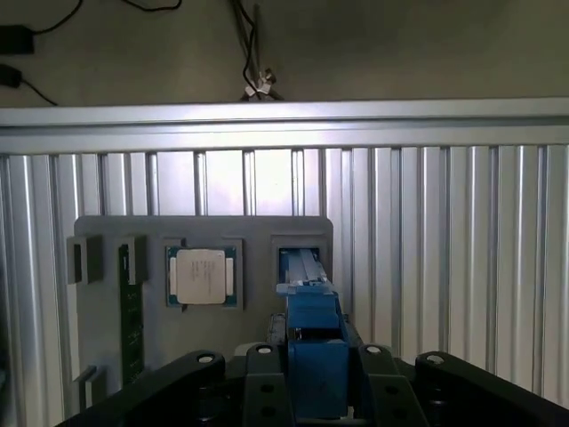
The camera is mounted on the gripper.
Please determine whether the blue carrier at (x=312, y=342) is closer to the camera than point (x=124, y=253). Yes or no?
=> Yes
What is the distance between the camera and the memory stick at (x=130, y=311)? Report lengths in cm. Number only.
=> 26.5
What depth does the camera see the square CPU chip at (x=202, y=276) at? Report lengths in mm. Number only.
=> 265
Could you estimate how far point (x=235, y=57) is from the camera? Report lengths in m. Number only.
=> 1.085
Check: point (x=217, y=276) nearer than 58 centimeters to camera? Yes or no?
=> Yes
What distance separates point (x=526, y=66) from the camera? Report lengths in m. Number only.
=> 1.085
